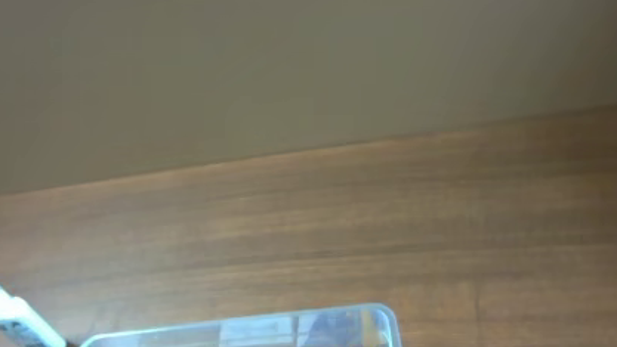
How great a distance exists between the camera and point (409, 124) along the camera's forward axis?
2.467 feet

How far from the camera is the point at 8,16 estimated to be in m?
0.663

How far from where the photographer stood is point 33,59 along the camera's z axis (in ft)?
2.308

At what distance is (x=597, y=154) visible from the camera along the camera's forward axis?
0.649 meters

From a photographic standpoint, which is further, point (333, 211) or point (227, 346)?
point (333, 211)

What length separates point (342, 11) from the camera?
0.640 meters

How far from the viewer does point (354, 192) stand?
2.271 feet

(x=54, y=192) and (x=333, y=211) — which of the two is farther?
(x=54, y=192)

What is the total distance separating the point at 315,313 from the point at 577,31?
509mm

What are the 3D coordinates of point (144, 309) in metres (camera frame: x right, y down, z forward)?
(-0.215, 0.178, 0.610)

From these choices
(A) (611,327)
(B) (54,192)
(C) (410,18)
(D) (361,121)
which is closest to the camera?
(A) (611,327)

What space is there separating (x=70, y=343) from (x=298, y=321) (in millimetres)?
340

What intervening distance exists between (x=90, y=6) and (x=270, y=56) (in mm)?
248

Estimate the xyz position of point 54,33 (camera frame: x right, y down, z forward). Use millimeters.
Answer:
(-359, -198, 676)

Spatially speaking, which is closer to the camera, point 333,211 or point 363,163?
point 333,211

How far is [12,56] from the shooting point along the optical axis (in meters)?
0.703

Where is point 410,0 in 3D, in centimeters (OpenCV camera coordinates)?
(12.9, -21.9, 62.8)

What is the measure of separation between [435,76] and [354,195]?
0.672ft

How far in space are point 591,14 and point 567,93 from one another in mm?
117

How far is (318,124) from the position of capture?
2.490ft

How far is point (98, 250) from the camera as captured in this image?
2.357 ft

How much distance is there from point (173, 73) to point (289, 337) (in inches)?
17.07

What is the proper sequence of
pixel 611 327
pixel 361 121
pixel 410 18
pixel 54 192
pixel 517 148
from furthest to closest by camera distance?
pixel 54 192 > pixel 361 121 > pixel 517 148 > pixel 410 18 > pixel 611 327
